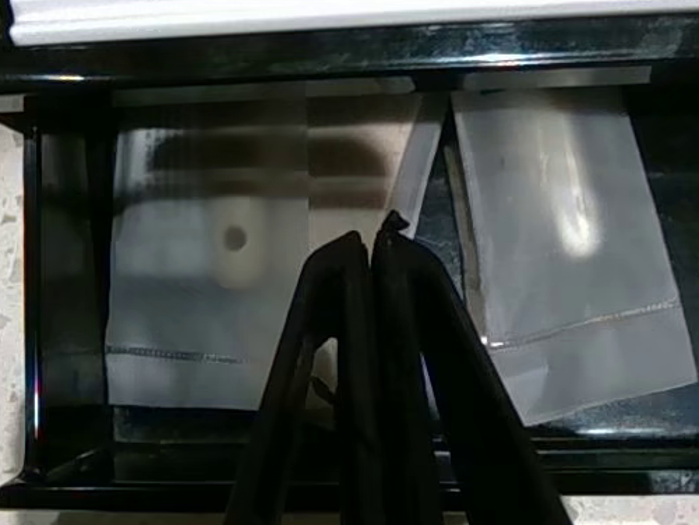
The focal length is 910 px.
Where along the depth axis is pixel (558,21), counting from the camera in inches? 5.2
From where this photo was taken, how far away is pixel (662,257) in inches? 7.0
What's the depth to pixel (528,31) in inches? 5.2
